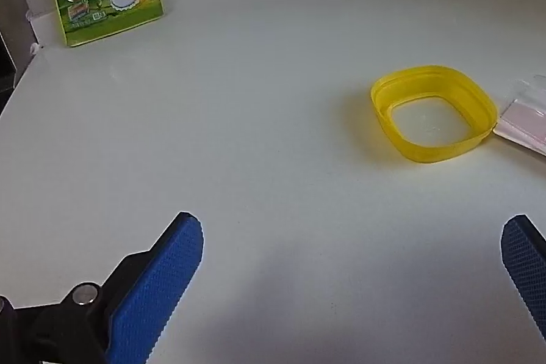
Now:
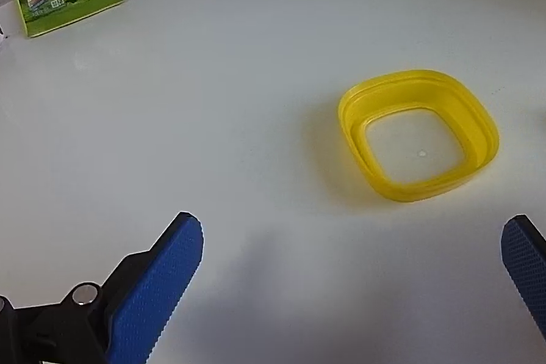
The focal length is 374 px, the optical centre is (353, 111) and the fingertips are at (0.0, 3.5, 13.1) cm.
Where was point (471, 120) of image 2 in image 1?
[475, 103]
